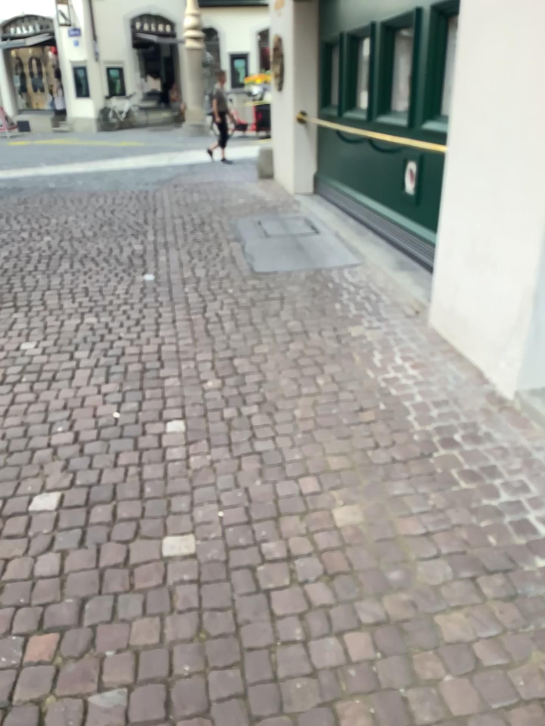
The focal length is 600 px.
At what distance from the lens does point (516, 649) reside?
1.66 m

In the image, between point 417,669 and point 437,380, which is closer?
point 417,669

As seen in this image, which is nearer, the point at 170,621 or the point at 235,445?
the point at 170,621

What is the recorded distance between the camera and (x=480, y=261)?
3018 mm

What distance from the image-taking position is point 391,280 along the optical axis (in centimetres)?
439

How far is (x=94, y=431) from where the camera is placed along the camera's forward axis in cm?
279

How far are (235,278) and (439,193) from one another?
1626 millimetres

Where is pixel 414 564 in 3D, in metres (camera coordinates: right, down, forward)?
(0.47, 0.68, 1.96)

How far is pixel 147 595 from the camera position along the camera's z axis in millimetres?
1908

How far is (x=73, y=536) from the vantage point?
84.9 inches

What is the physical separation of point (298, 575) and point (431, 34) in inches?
152

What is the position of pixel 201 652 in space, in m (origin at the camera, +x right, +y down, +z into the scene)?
(-0.20, 0.85, 1.71)

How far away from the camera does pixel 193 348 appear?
357cm

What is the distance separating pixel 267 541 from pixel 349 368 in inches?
52.7

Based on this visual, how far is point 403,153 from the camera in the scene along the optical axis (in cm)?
476

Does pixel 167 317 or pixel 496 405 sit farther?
pixel 167 317

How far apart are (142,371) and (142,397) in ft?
0.97

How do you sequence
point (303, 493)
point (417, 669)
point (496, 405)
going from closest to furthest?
point (417, 669) → point (303, 493) → point (496, 405)

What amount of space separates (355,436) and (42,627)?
1.43 m

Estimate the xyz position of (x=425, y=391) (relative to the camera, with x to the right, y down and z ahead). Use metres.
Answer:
(0.76, 0.18, 2.96)

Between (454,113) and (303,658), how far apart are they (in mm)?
2741

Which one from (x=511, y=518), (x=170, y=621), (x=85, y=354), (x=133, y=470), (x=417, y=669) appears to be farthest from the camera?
(x=85, y=354)

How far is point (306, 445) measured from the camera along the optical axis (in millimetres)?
2613
